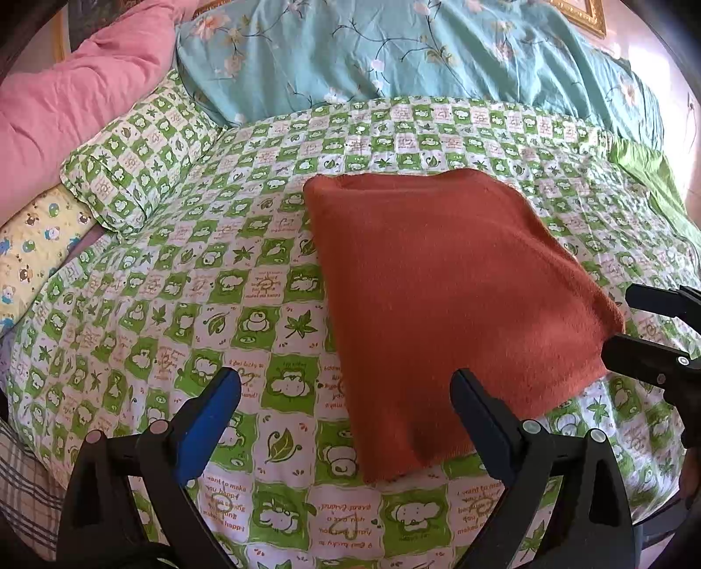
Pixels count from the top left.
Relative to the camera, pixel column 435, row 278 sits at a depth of 176 millimeters.
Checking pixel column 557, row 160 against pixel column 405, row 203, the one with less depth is pixel column 405, row 203.
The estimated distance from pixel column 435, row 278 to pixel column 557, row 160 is 441 millimeters.
